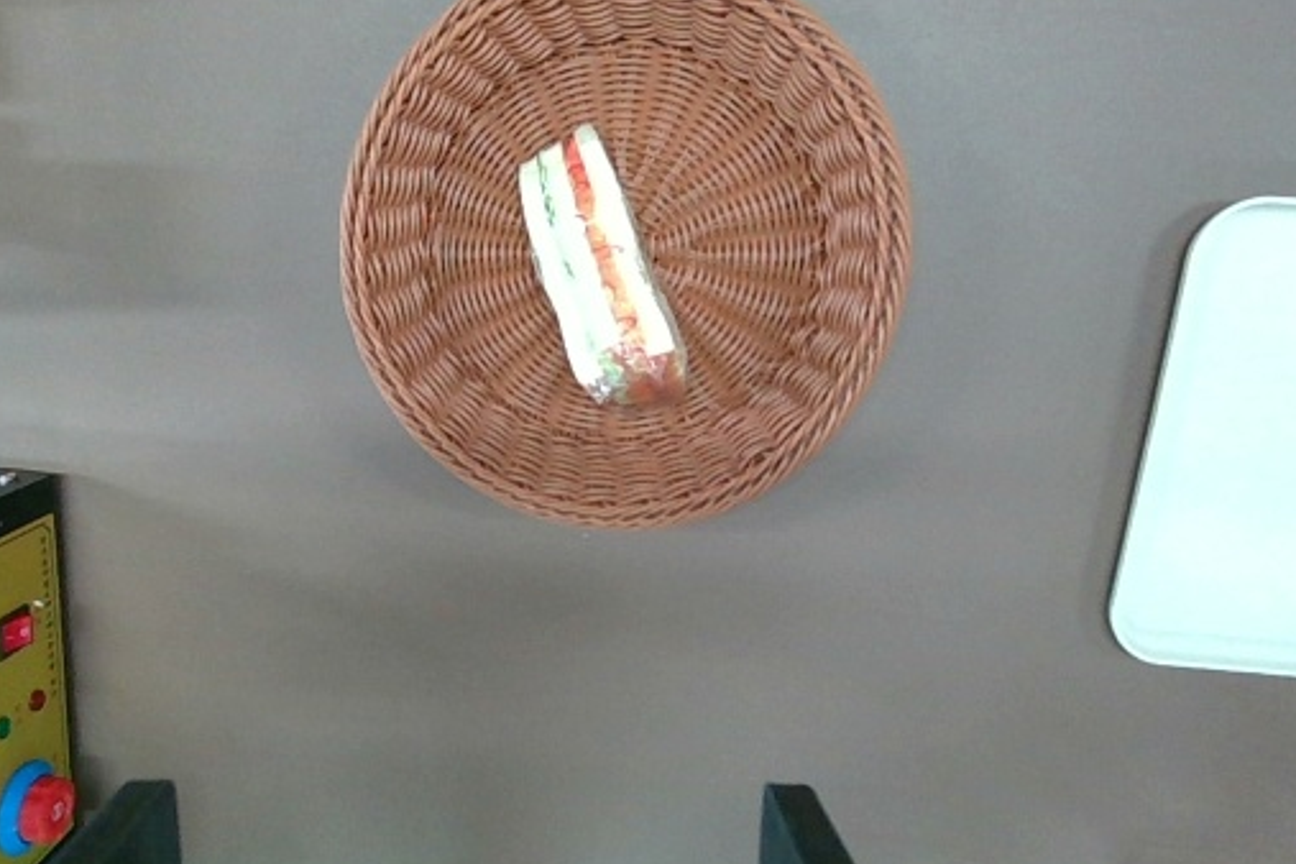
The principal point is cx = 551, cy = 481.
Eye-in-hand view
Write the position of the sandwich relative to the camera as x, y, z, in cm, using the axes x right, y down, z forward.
2.4, -9.9, 47.1
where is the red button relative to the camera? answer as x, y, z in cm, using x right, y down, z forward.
-33.2, 9.4, 61.3
